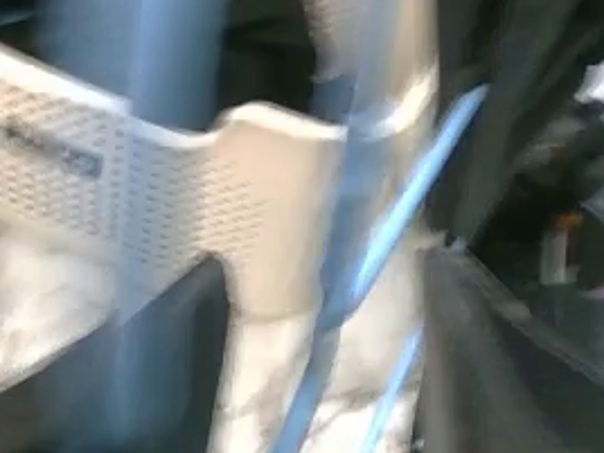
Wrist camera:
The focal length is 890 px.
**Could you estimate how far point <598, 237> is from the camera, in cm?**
67.2 centimetres or so.

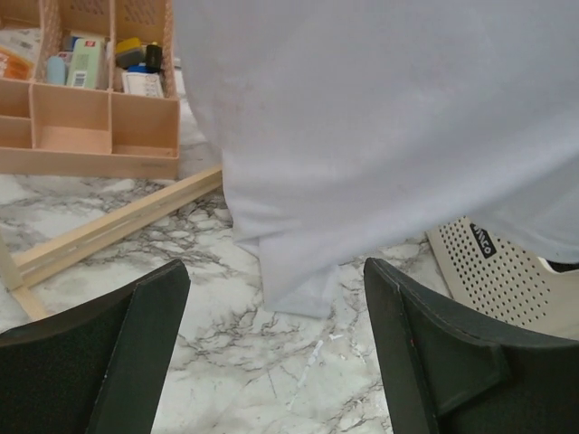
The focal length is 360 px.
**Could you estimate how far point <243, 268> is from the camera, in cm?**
45.4 centimetres or so.

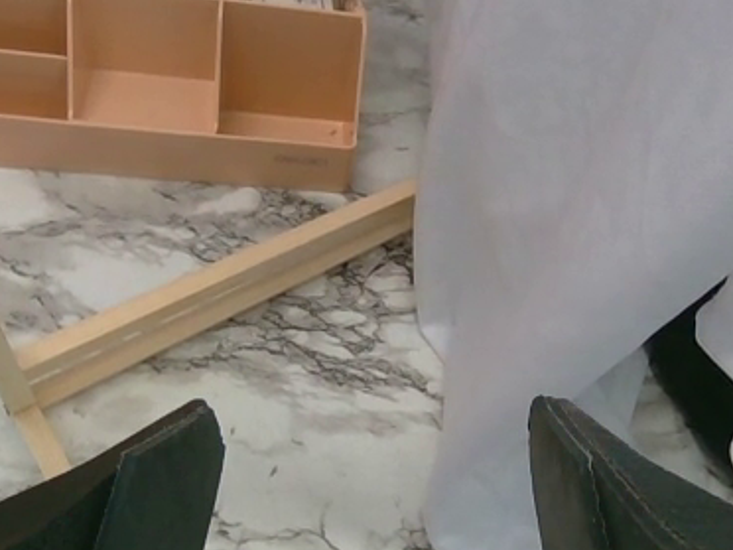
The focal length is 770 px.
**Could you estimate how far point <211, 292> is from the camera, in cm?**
40.1 centimetres or so.

